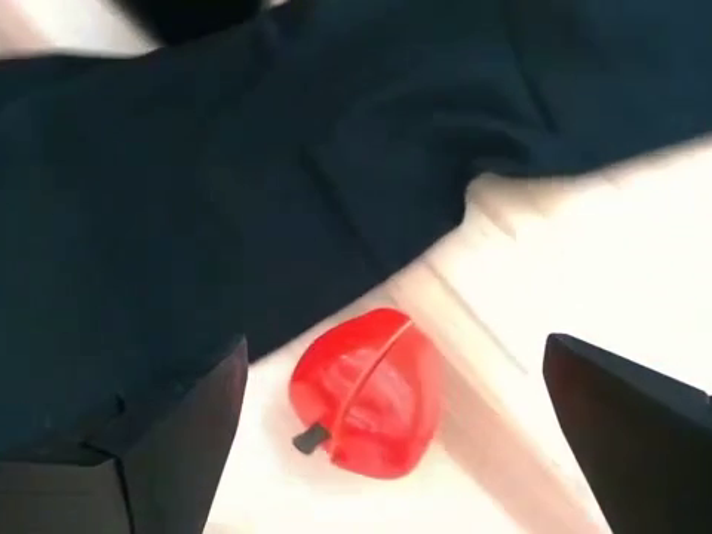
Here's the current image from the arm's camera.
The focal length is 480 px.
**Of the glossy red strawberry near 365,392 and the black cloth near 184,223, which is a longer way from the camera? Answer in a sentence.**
For the glossy red strawberry near 365,392 versus the black cloth near 184,223, the deeper object is the black cloth.

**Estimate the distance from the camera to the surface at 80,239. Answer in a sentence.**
The camera's distance to the surface at 80,239 comes out to 22.0 cm.

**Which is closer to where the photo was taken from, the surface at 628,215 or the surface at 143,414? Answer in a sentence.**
Comparing how far the surface at 628,215 and the surface at 143,414 are from the camera, the nearer is the surface at 143,414.

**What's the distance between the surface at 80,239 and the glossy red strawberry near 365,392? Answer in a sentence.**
The vector from the surface at 80,239 to the glossy red strawberry near 365,392 has a length of 15.2 cm.

